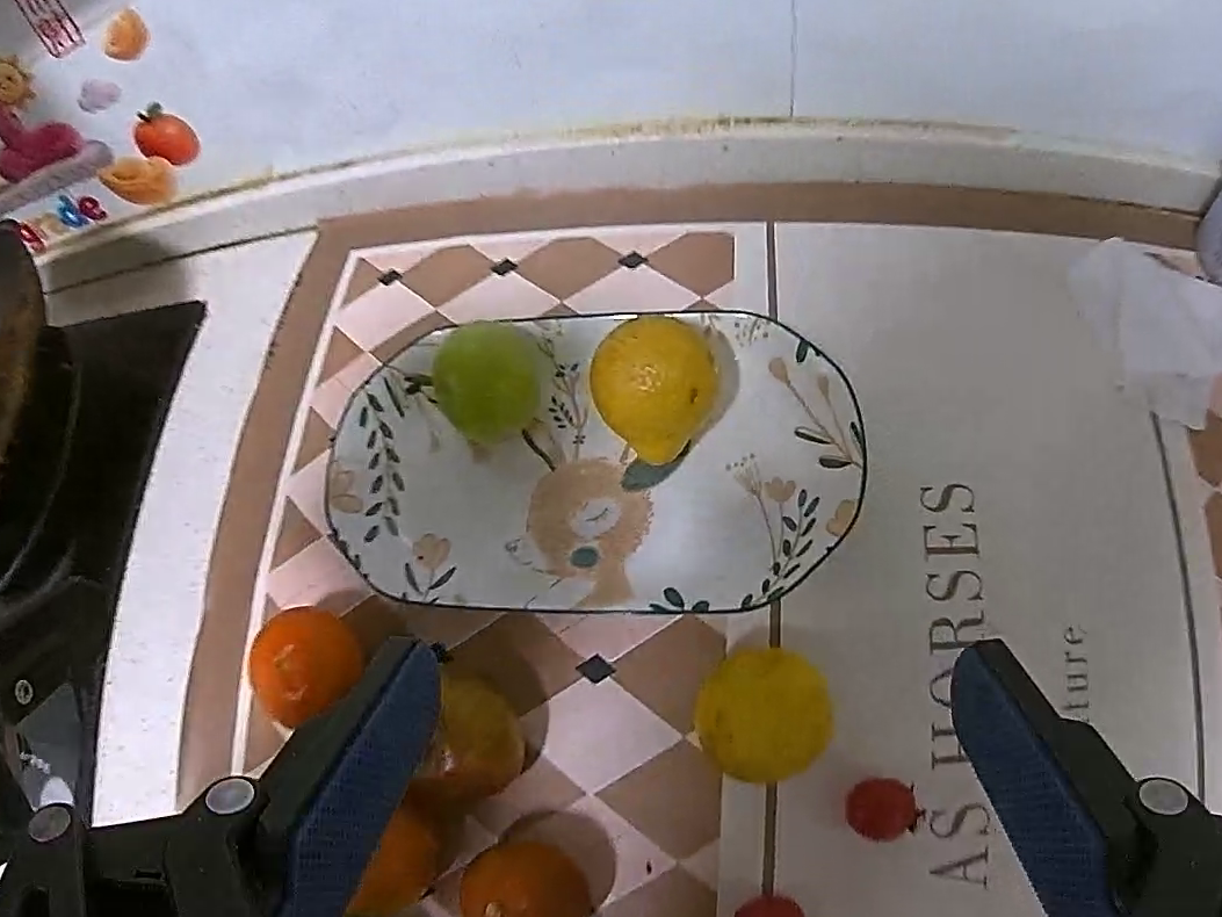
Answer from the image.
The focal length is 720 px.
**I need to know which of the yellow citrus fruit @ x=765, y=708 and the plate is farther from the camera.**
the plate

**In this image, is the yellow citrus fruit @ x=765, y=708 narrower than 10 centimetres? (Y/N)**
Y

